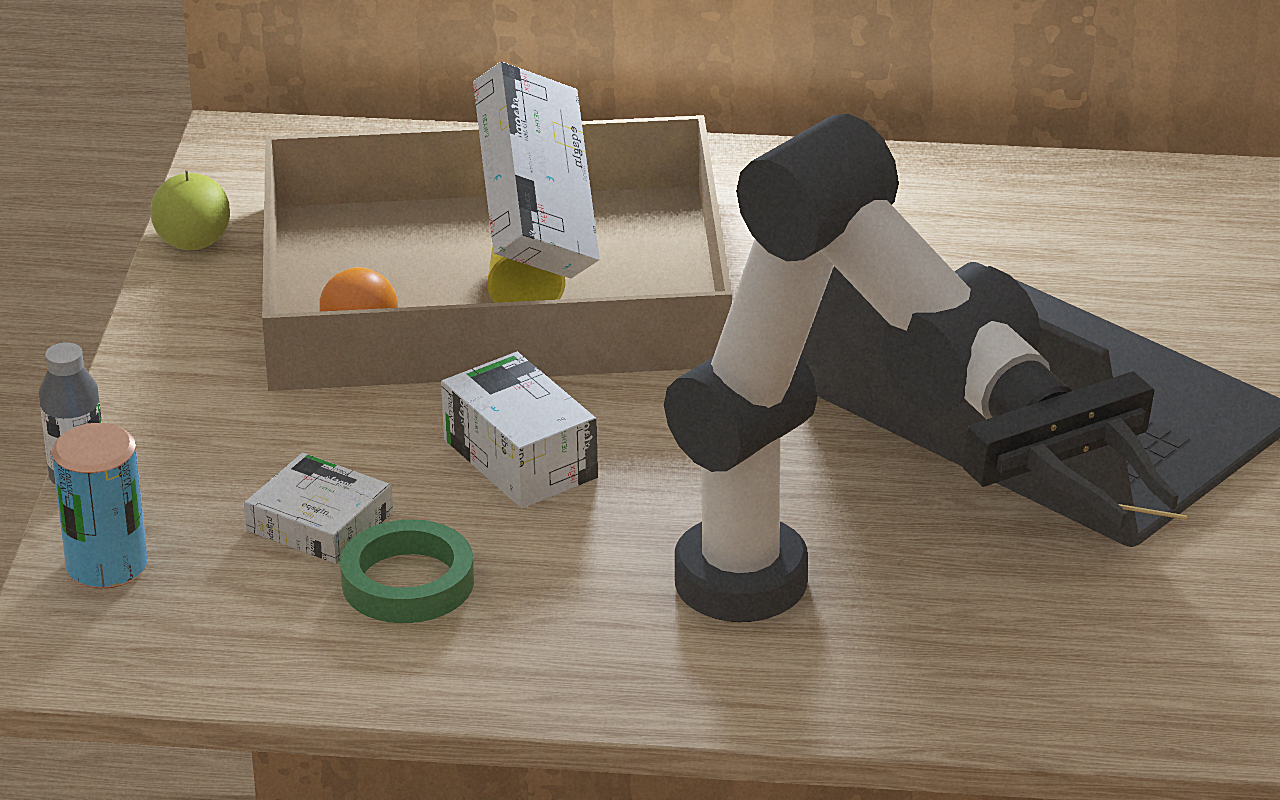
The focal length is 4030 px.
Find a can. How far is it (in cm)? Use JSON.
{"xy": [100, 505], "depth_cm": 318.1}
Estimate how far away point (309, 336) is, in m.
3.431
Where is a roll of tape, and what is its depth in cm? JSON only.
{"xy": [407, 598], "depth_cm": 317.6}
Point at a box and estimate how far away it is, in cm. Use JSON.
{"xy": [520, 429], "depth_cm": 329.9}
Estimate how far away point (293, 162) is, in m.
3.674
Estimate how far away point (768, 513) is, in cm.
315.5
